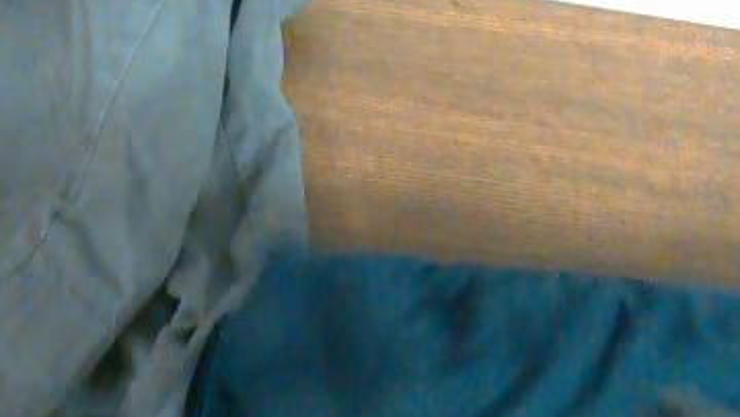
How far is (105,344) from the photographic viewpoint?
0.188m

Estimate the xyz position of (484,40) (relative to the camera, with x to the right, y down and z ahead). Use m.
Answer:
(0.056, -0.083, 0.323)

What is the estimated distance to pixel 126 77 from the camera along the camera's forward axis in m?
0.215

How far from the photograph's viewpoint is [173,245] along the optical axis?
0.687 ft

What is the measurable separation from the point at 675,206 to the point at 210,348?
0.673ft

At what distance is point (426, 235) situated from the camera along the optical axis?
27.0 centimetres

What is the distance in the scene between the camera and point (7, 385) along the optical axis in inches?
6.83

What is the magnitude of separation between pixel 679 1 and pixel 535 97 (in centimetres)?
10.0

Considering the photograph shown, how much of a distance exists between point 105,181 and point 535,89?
0.643ft

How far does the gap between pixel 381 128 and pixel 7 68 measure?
0.475 ft

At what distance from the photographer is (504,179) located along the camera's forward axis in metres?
0.286

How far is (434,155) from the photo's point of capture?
0.947 feet

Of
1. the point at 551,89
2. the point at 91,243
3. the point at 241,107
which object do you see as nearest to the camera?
the point at 91,243

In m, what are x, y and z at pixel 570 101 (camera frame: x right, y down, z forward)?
(0.094, -0.050, 0.309)

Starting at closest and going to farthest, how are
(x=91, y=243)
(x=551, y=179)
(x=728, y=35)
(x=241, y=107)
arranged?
(x=91, y=243)
(x=241, y=107)
(x=551, y=179)
(x=728, y=35)

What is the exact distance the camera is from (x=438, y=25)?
324 mm

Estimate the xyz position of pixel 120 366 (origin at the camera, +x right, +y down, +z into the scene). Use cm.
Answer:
(-7.1, 4.5, 19.4)

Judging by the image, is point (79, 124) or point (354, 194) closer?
point (79, 124)

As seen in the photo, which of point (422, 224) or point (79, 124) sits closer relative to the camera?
point (79, 124)

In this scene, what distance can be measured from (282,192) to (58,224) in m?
0.076

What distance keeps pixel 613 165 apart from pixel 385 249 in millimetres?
112

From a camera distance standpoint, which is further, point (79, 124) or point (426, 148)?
point (426, 148)

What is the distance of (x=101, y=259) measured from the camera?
19.8cm
